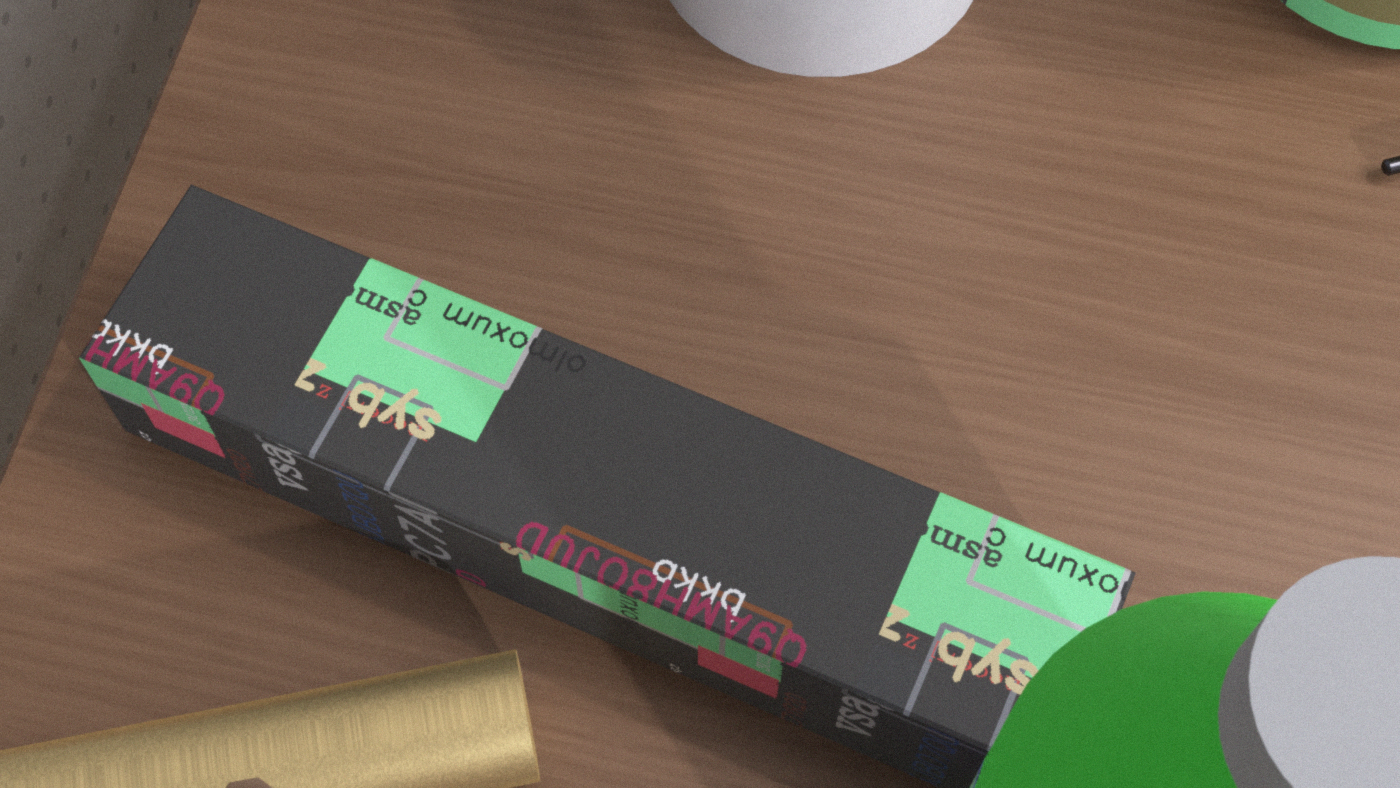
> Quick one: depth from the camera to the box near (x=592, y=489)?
Approx. 39.2 cm.
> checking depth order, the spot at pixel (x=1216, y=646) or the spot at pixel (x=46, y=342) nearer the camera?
The spot at pixel (x=1216, y=646).
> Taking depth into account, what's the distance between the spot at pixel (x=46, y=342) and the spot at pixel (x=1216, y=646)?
Approx. 55.6 cm.
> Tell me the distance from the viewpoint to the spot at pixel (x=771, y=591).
Approx. 38.4 cm.
